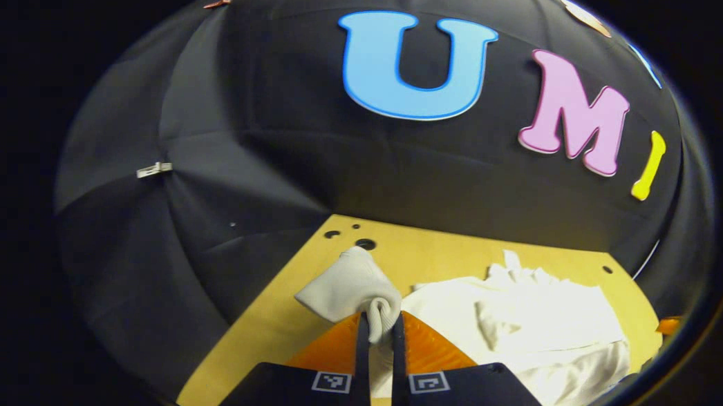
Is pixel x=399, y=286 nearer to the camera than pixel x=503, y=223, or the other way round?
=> Pixel x=399, y=286
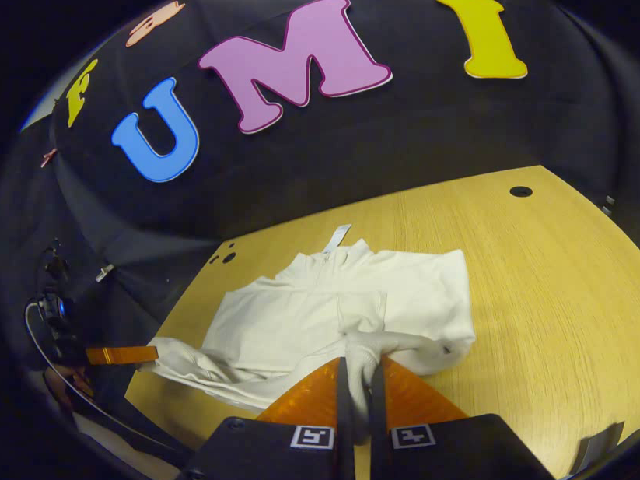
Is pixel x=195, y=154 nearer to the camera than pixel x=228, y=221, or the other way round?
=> Pixel x=195, y=154
